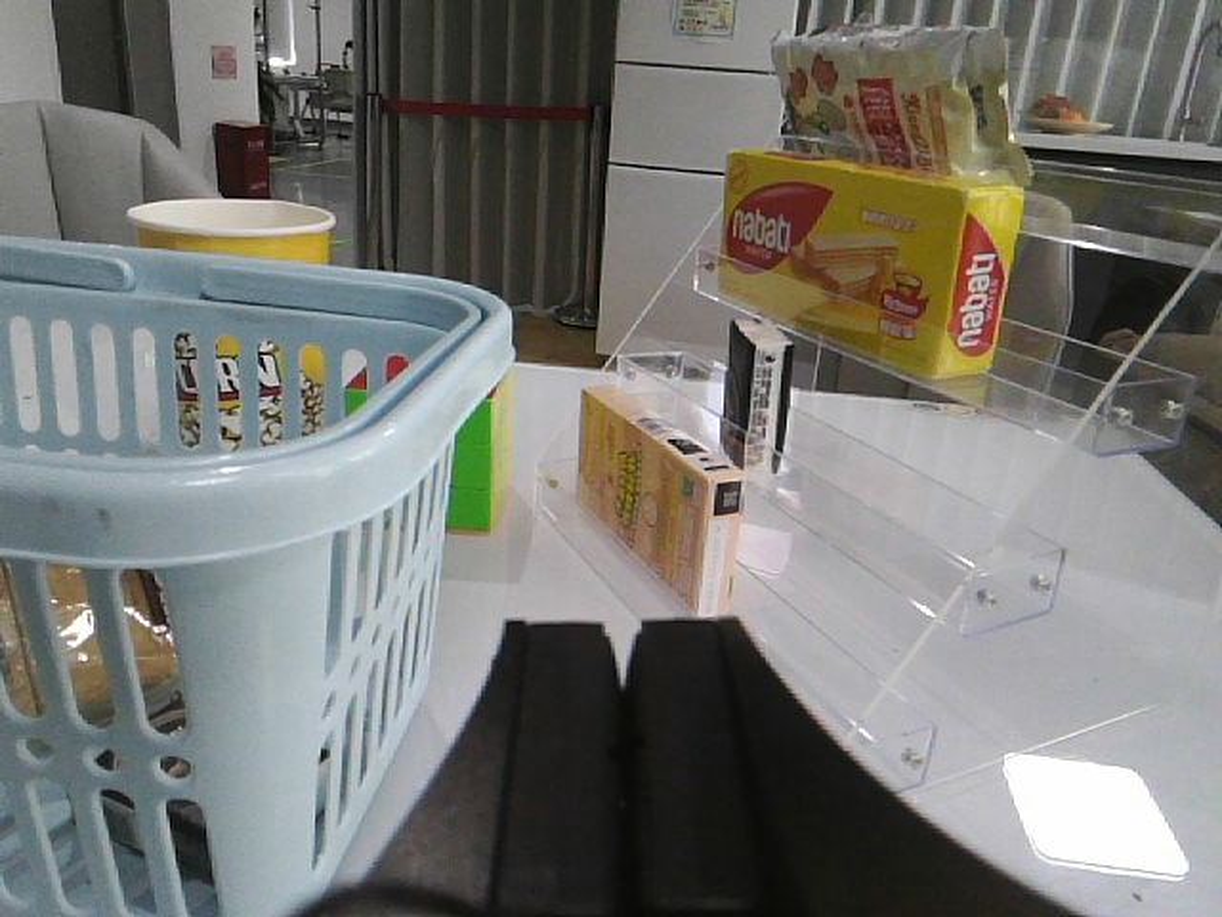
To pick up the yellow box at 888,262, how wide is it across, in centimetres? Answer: 9.1 cm
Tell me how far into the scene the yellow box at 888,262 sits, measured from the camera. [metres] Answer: 0.469 m
